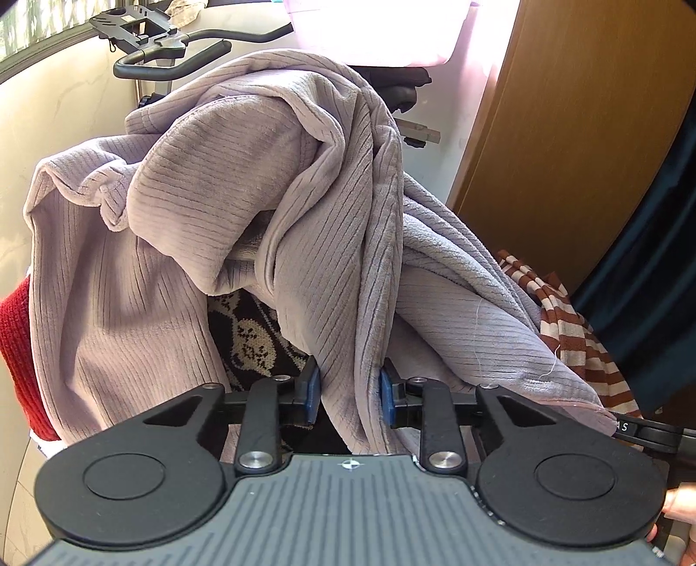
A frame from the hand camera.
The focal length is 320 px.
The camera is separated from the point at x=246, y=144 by 124 millimeters.
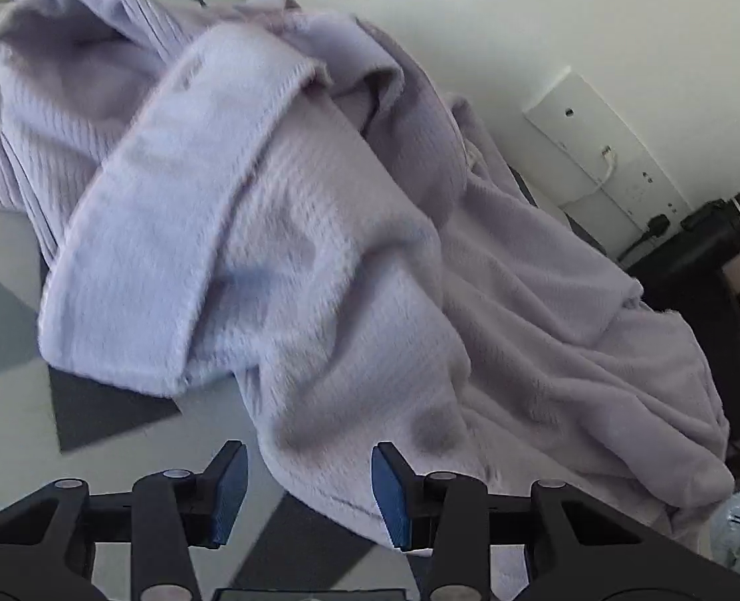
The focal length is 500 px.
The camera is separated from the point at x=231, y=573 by 170 millimeters.
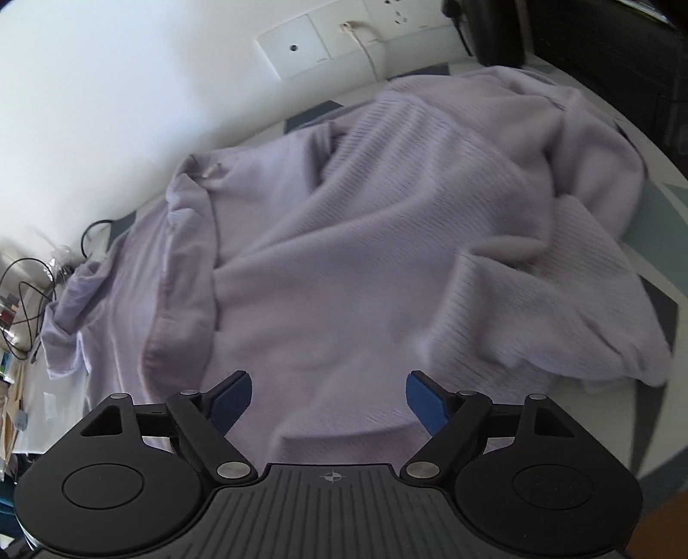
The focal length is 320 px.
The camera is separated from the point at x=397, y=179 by 227 millimeters.
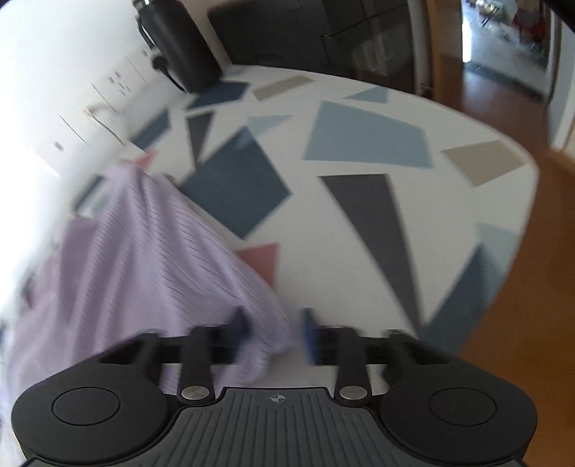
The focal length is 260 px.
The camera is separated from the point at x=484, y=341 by 122 millimeters.
